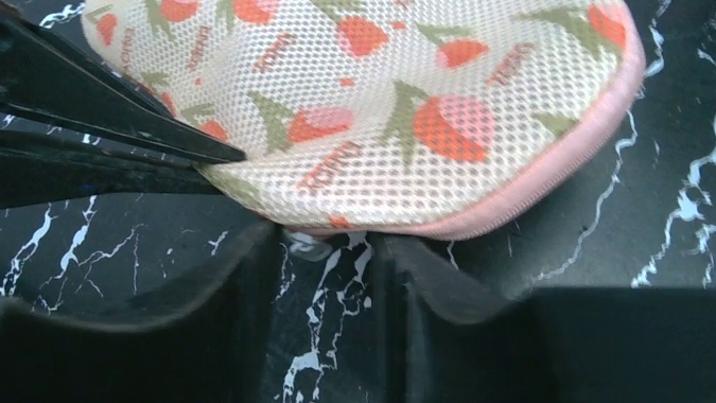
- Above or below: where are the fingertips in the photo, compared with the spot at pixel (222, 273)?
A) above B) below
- A) above
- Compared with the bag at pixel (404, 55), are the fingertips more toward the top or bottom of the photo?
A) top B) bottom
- B) bottom
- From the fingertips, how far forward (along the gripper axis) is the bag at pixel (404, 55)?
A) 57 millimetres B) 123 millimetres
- A) 57 millimetres
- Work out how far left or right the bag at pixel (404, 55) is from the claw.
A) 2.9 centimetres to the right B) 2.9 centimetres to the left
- A) 2.9 centimetres to the right
